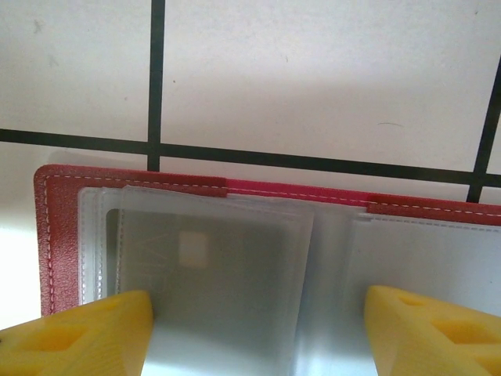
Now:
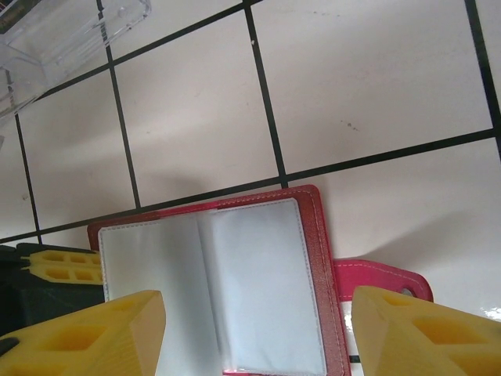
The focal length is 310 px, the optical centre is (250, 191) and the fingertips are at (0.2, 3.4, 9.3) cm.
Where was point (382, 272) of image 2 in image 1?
out of view
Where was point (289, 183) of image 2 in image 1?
[484, 190]
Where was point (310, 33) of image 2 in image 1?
out of view
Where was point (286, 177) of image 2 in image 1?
[483, 178]
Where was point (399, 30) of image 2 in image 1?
out of view
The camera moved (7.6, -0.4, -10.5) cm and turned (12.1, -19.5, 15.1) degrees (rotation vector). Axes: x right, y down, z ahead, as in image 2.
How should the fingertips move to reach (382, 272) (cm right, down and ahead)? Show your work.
In image 1: out of view, so can't triangulate
Estimated depth: about 15.2 cm
Right of the camera = (x - centre x) * depth / focal length = (382 - 250) * 15.2 / 310 = 6.5 cm
Down from the camera = (y - centre y) * depth / focal length = (272 - 191) * 15.2 / 310 = 4.0 cm
From the fingertips = (right, down, depth) - fingertips = (6.5, 4.0, 15.2) - (0.2, 3.4, 9.3) = (6.3, 0.6, 5.9) cm
Between the fingers? no
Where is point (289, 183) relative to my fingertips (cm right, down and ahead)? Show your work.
In image 1: (484, 190)
Lens distortion: small
Corrected for the turn = (484, 190) rotated by (-12.1, 19.5, -15.1) degrees = (714, 163)
Disparity in x = 714 - 289 = 425 px
Pixels from centre = 714 - 250 = 464 px
Depth = (focal length * move right - pixels from centre * move ahead) / disparity = (310 * 7.6 - 464 * (-10.5)) / 425 = (2356 - (-4872)) / 425 = 7228 / 425 = 17.0 cm
Right of the camera = (x - centre x) * depth / focal length = (289 - 250) * 17.0 / 310 = 2.1 cm
Down from the camera = (y - centre y) * depth / focal length = (183 - 191) * 17.0 / 310 = -0.4 cm
From the fingertips = (right, down, depth) - fingertips = (2.1, -0.4, 17.0) - (0.2, 3.4, 9.3) = (1.9, -3.8, 7.7) cm
Between the fingers? no
